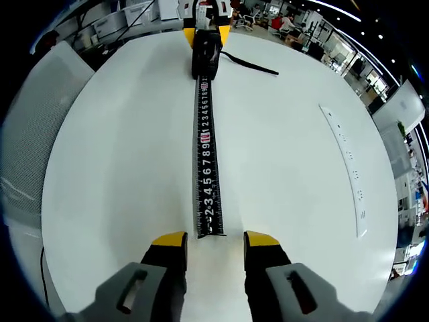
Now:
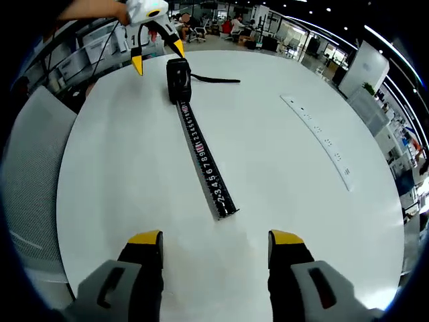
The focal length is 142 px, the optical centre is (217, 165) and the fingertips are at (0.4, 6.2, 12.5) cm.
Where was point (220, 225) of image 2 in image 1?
[199, 241]
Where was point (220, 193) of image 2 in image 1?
[211, 205]
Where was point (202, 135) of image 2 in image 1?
[213, 122]
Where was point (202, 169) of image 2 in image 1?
[199, 166]
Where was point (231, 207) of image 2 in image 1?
[218, 227]
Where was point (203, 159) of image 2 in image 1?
[205, 153]
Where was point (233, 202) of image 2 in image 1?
[223, 220]
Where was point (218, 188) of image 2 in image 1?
[211, 197]
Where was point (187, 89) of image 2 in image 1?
[213, 65]
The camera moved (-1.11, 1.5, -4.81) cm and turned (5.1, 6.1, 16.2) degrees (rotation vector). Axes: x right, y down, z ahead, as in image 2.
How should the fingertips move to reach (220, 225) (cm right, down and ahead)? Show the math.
Match in image 1: (199, 241)
Lens distortion: too large to triangulate
Depth ≈ 16.4 cm
Right of the camera ≈ 0.4 cm
Down from the camera ≈ 7.3 cm
Offset = (right, down, depth) − fingertips = (0.4, 7.3, 16.4) − (0.4, 6.2, 12.5) = (0.0, 1.1, 3.9) cm
Between the fingers? no
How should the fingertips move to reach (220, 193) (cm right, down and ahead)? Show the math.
Match in image 1: (211, 205)
Lens distortion: small
With the camera's turn undone = (211, 205) rotated by (-5.1, -6.1, -16.2) degrees = (209, 221)
Shift in y = 221 − 193 = 28 px
Pixels from centre = 221 − 165 = 56 px
Depth = (focal length × move down − pixels from centre × move ahead) ÷ shift = (142 × 1.5 − 56 × (-4.81)) ÷ 28 = (213 − (-269.36)) ÷ 28 = 482.36 ÷ 28 = 17.2 cm
Right of the camera = (x − centre x) × depth ÷ focal length = (220 − 217) × 17.2 ÷ 142 = 0.4 cm
Down from the camera = (y − centre y) × depth ÷ focal length = (193 − 165) × 17.2 ÷ 142 = 3.4 cm
Offset = (right, down, depth) − fingertips = (0.4, 3.4, 17.2) − (0.4, 6.2, 12.5) = (0.0, -2.8, 4.7) cm
Between the fingers? no
